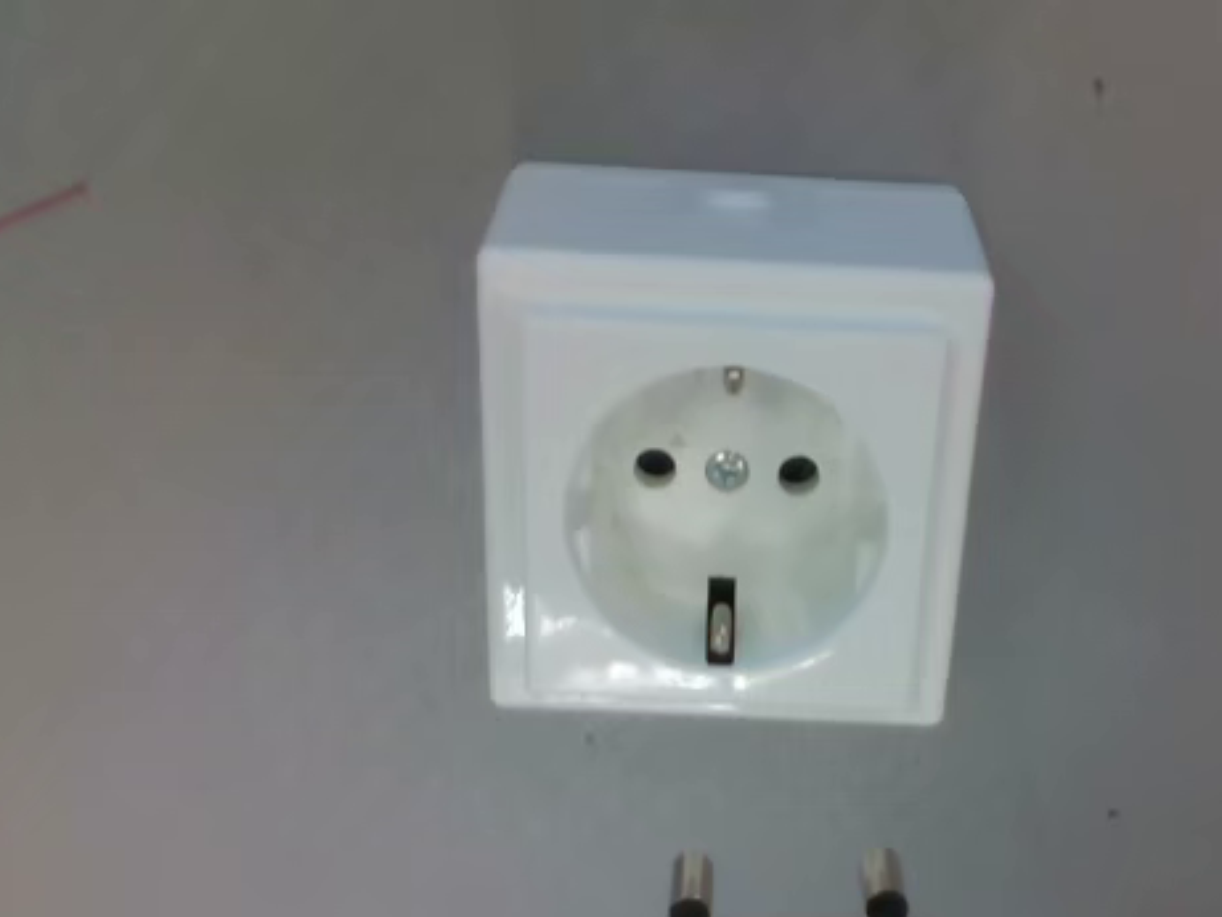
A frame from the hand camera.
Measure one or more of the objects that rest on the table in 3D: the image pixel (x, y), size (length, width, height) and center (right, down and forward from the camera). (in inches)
white power socket: [730, 420], [2.4, 2.3, 2.0], [0.6, -0.1, 8.6] in

